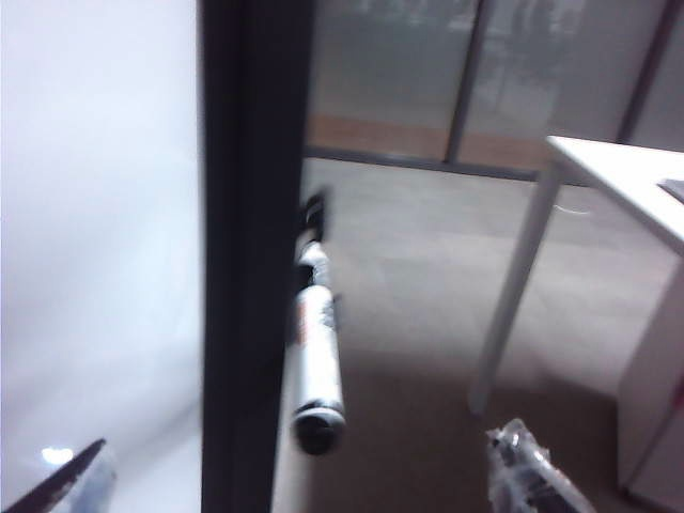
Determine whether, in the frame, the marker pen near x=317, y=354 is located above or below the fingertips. above
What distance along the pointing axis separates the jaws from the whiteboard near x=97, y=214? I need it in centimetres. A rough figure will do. 10
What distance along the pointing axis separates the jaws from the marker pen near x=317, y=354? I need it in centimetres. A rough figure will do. 7
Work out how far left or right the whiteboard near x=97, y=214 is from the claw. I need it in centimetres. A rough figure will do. 9 to the left
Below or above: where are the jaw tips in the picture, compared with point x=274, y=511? above
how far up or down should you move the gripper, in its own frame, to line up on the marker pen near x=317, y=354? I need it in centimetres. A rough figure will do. 4 down
